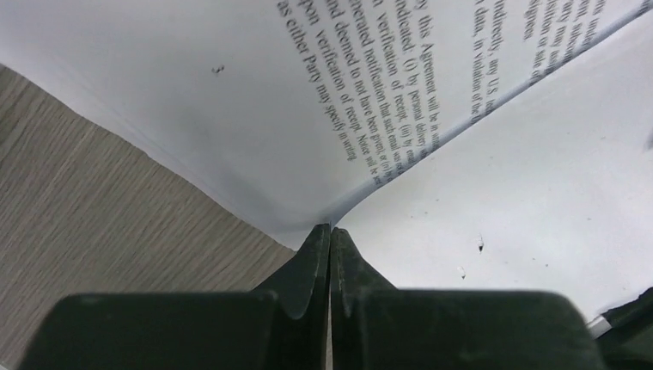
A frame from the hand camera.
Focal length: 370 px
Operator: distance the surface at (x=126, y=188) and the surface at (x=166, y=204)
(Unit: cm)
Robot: It comes to 2.0 cm.
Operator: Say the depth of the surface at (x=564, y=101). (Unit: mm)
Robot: 151 mm.
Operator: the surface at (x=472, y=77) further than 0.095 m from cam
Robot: Yes
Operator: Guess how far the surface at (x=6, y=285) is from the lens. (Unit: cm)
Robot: The depth is 20.4 cm.
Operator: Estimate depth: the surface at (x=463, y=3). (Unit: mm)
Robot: 132 mm from the camera.
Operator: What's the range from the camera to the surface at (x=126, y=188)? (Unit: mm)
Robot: The depth is 181 mm.
